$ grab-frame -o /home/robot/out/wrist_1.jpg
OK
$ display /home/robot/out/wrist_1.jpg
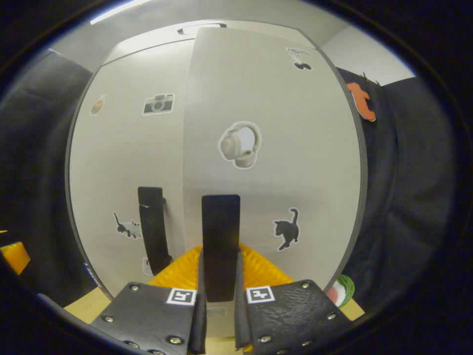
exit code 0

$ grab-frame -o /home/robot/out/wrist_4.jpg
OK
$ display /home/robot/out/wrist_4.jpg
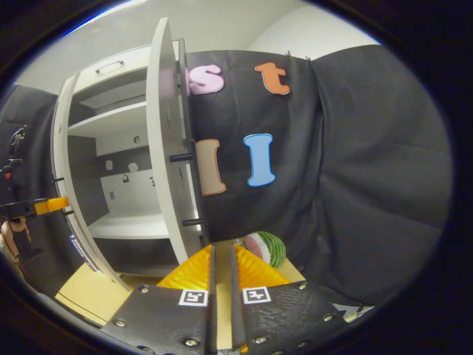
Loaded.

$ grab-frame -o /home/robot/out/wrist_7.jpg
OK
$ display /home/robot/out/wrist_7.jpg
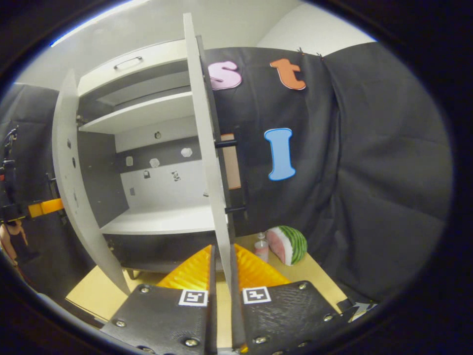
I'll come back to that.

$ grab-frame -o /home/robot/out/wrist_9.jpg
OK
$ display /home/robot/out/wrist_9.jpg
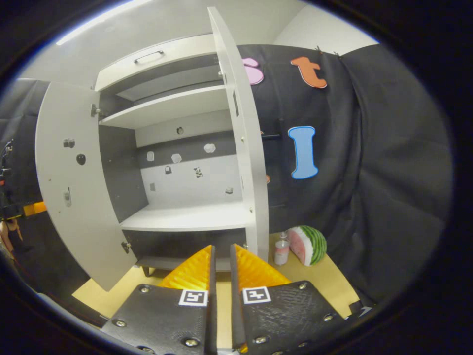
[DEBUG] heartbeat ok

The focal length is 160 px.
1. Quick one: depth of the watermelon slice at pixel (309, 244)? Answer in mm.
567 millimeters
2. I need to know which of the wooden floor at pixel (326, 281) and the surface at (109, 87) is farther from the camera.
The wooden floor at pixel (326, 281)
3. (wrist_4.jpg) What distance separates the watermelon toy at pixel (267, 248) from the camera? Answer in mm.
612 millimeters
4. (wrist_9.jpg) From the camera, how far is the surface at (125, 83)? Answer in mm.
347 millimeters
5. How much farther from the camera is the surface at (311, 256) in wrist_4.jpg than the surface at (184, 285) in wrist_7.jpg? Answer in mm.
857 millimeters
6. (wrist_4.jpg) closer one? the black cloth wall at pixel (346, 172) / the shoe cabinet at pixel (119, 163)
The shoe cabinet
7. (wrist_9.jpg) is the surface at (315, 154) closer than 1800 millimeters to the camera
Yes
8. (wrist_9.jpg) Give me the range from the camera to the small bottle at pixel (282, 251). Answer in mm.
597 millimeters
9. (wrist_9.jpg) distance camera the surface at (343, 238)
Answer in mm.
826 millimeters
